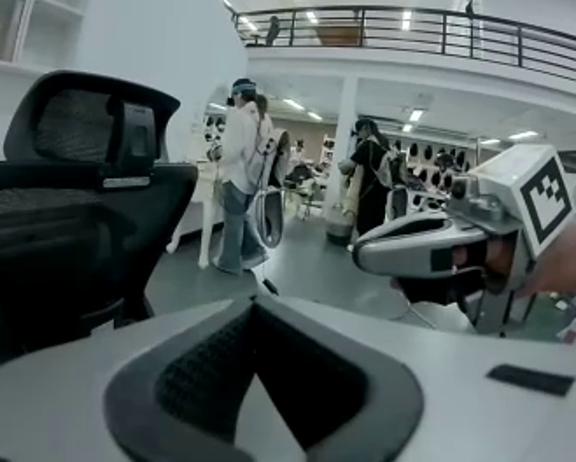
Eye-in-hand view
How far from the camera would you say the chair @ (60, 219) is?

340 mm

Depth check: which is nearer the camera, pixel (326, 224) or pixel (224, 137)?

Pixel (224, 137)

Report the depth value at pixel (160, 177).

485 mm

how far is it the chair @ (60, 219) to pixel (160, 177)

207 mm

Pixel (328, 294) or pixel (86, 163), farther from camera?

Pixel (328, 294)

